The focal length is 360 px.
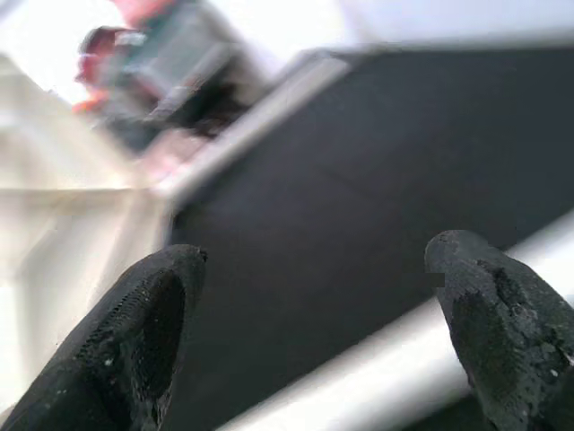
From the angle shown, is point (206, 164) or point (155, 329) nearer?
point (155, 329)

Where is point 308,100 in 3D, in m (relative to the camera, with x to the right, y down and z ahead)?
(0.056, -0.246, 0.824)

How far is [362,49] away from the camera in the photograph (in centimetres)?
82.6

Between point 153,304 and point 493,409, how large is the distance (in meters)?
0.070

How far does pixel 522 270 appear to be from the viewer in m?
0.073

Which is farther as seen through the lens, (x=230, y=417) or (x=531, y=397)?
(x=230, y=417)

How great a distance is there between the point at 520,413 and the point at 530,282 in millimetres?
23

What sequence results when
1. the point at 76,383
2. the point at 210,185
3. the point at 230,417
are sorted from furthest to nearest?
the point at 210,185 > the point at 230,417 > the point at 76,383

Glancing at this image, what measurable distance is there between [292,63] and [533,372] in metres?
1.106

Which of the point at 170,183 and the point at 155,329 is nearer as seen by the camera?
the point at 155,329

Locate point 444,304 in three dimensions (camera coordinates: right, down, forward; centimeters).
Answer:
(4.0, 2.4, 9.1)

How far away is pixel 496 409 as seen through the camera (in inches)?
2.77

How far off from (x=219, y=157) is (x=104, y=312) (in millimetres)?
805

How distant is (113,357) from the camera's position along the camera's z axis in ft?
0.198

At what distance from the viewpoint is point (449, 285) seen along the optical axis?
8.7 cm

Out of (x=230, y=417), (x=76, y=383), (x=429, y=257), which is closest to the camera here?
(x=76, y=383)

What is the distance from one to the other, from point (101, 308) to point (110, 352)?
10 mm

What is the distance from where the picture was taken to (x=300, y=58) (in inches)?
39.80

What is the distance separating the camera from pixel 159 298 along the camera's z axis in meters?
0.073

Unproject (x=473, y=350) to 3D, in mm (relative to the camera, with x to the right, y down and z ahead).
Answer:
(41, 30, 78)

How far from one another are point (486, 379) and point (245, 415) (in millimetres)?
257

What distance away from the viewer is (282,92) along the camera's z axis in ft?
2.921

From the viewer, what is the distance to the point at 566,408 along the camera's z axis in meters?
0.057
